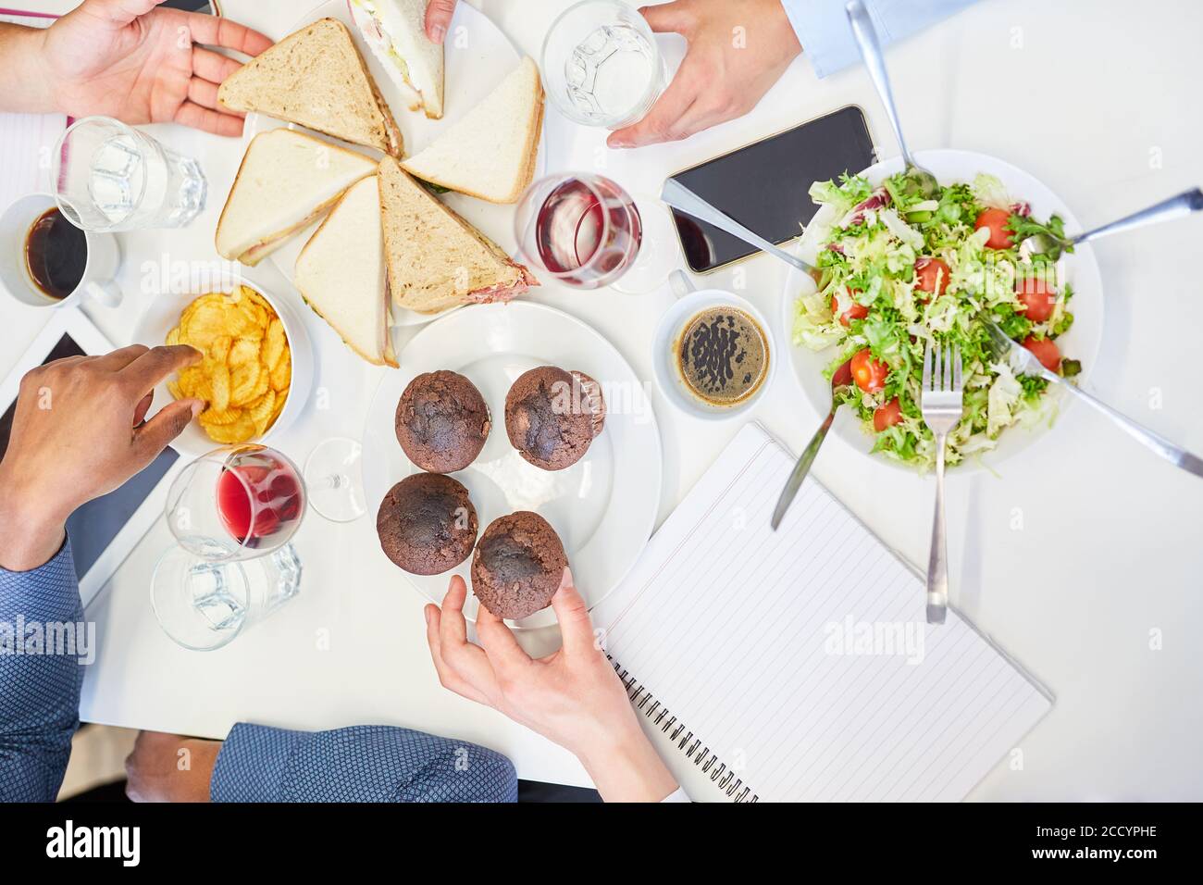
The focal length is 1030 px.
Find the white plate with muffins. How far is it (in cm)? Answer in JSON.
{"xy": [513, 460], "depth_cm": 79.7}
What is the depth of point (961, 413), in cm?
68.6
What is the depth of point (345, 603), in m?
0.82
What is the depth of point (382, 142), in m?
0.80
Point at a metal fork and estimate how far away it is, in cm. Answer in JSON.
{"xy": [941, 425], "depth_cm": 68.4}
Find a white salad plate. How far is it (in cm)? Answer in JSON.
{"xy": [1066, 270], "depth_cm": 69.0}
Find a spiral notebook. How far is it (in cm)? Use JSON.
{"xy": [806, 652], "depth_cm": 76.8}
